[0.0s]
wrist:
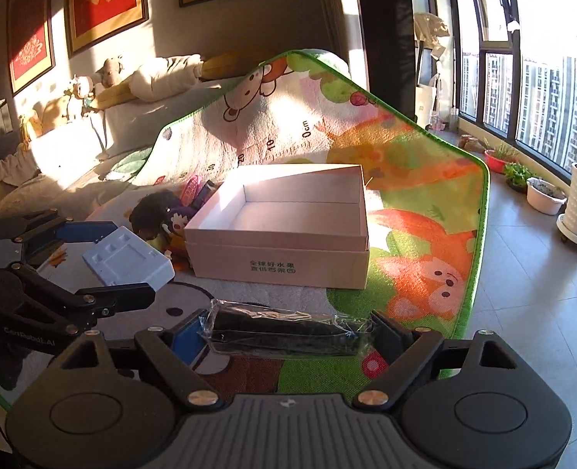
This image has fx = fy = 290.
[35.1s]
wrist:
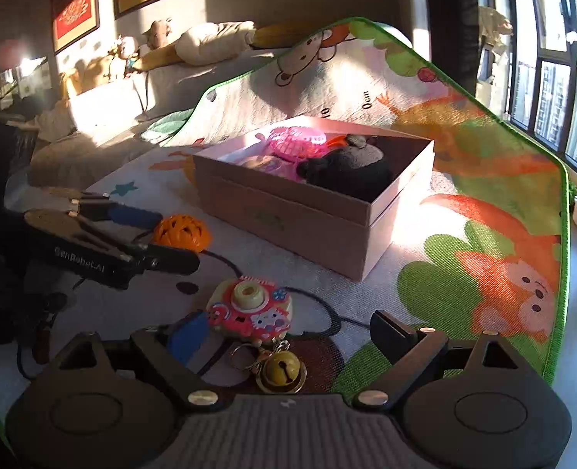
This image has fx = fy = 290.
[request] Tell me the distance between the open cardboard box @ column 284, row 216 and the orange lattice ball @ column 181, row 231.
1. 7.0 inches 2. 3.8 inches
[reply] 2.
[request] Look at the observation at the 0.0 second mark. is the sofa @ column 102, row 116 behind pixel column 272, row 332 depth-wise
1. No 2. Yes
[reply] 2.
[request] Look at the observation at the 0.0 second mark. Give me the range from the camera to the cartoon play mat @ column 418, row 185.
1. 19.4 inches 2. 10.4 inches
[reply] 1.
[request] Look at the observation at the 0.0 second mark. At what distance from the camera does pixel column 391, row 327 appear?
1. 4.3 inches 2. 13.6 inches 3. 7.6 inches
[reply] 1.
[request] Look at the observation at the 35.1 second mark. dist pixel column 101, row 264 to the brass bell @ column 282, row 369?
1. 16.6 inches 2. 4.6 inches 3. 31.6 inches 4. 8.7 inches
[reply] 2.
